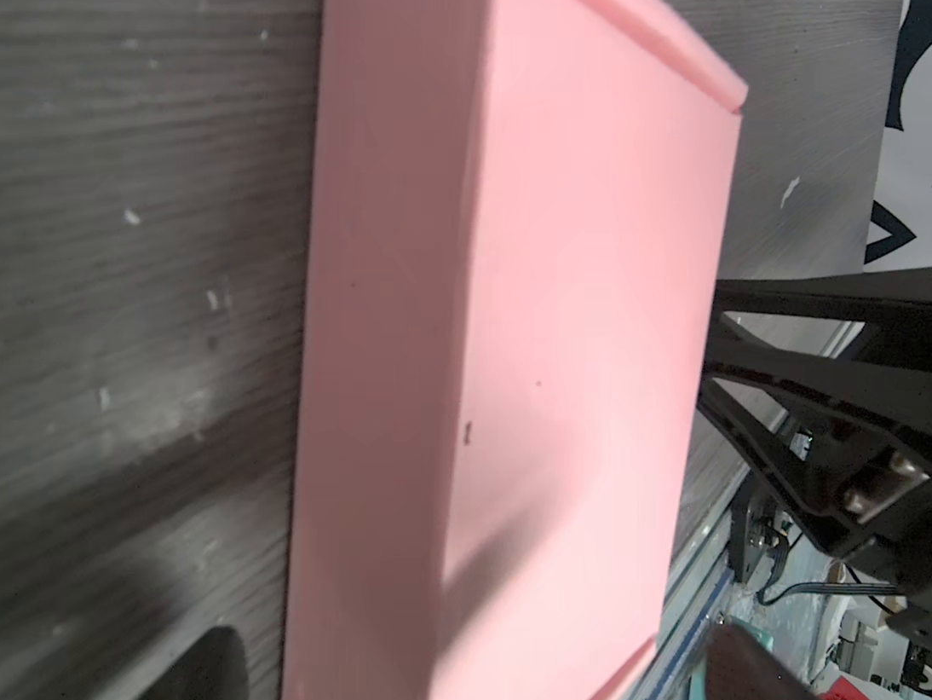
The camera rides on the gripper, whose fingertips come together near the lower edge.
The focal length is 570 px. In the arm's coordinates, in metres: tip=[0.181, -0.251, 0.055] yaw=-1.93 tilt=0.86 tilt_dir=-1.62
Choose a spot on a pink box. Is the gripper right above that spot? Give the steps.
Pink box: at (497, 377)
Going straight down, the gripper lands at: (455, 655)
Offset right in the picture ≈ 0.010 m
Offset up in the picture ≈ 0.044 m
Picture right, in the arm's axes = (cos(yaw), sin(yaw)) = (cos(-1.93), sin(-1.93)) = (-0.352, -0.936)
Picture up, in the arm's axes = (-sin(yaw), cos(yaw)) = (0.936, -0.352)
Move = offset right * picture right + offset up * picture up = 0.010 * (-0.352, -0.936) + 0.044 * (0.936, -0.352) = (0.038, -0.025) m
Target = tip + move = (0.181, -0.251) + (0.038, -0.025) = (0.219, -0.276) m
Length of the move = sqrt(0.038^2 + (-0.025)^2) = 0.045 m
Lined up (within 0.02 m)? 0.045 >= 0.02, so no
